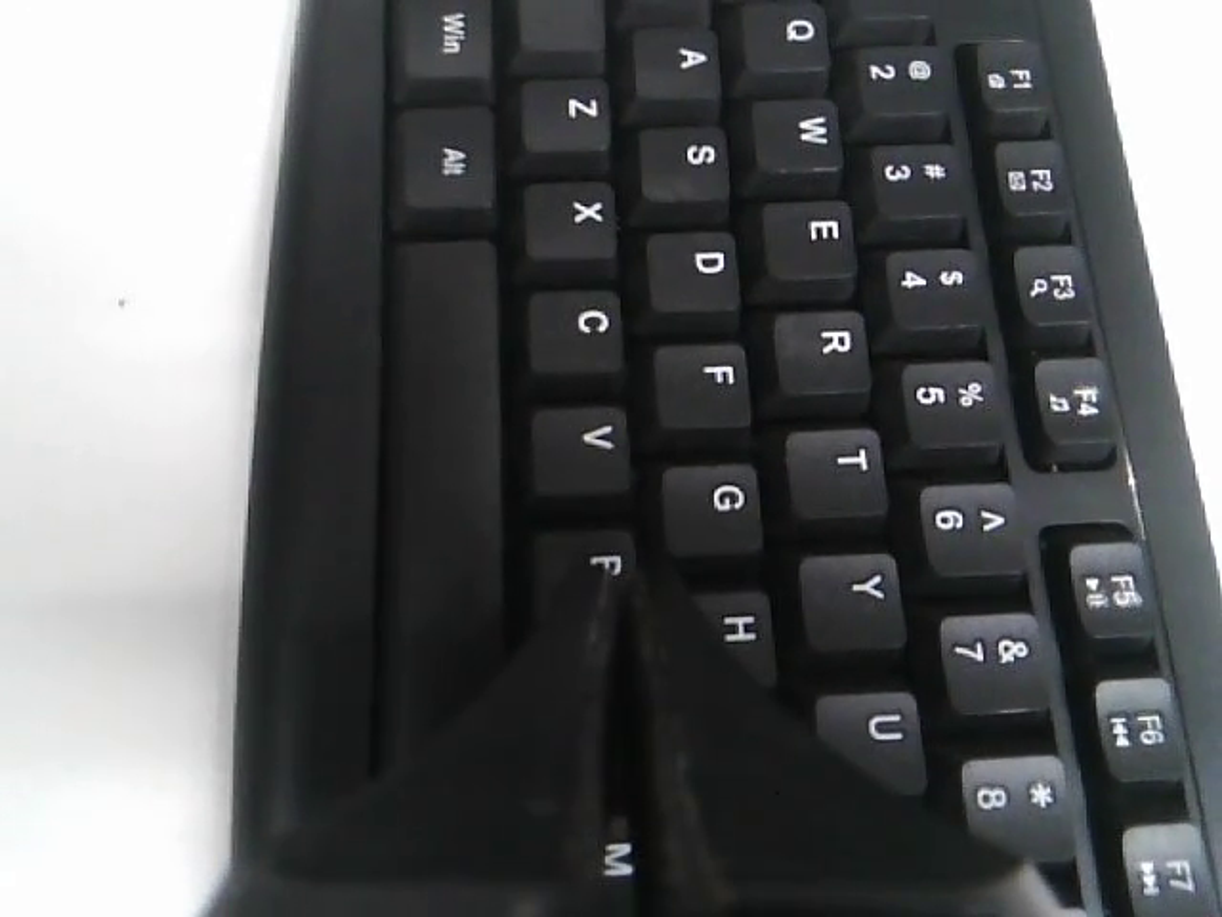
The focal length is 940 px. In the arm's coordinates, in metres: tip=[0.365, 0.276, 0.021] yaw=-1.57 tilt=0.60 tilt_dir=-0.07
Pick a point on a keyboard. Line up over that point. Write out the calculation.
Keyboard: pixel (757, 297)
Where the gripper would land: (614, 680)
Offset right in the image ≈ 0.023 m
Offset up in the image ≈ 0.060 m
Image right, in the arm's axes = (cos(yaw), sin(yaw)) = (cos(-1.57), sin(-1.57)) = (0.001, -1.000)
Image up, in the arm's axes = (-sin(yaw), cos(yaw)) = (1.000, 0.001)
Move = offset right · image right + offset up · image up = 0.023 · (0.001, -1.000) + 0.060 · (1.000, 0.001) = (0.060, -0.023) m
New position = tip + move = (0.365, 0.276) + (0.060, -0.023) = (0.425, 0.253) m
Length of the move = √(0.060² + (-0.023)²) = 0.064 m
Lined up before the move (within 0.02 m)? 0.064 ≥ 0.02, so no
